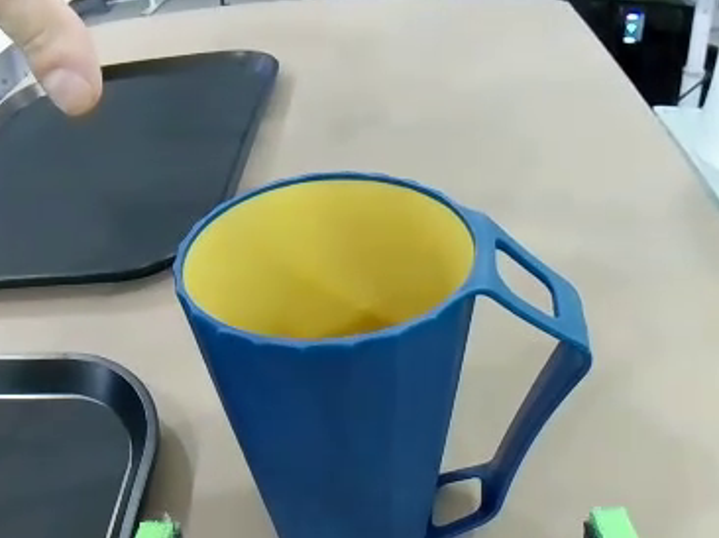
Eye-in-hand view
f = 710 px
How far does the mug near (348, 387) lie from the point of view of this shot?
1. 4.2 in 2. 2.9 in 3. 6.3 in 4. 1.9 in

3

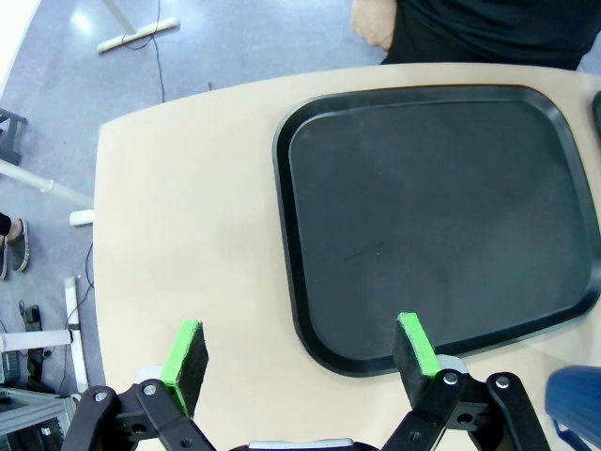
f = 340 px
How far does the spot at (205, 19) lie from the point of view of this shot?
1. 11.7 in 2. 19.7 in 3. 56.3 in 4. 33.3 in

3

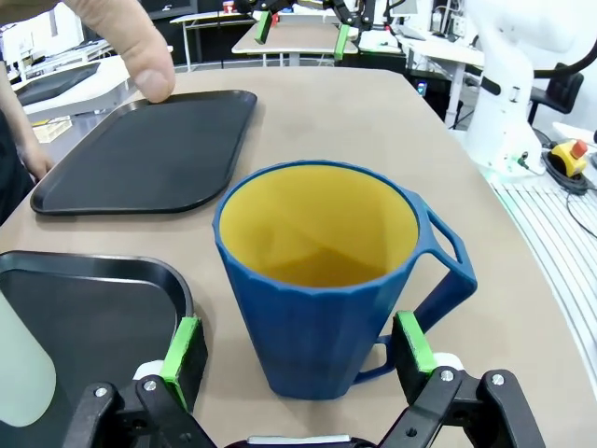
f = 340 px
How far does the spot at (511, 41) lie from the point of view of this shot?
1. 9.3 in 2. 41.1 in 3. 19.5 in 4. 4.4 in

3

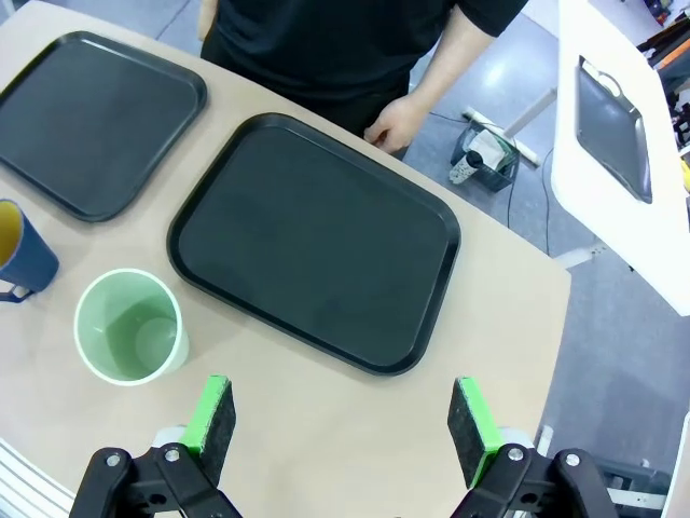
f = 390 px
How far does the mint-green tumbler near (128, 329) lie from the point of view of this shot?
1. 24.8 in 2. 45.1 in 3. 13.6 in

3

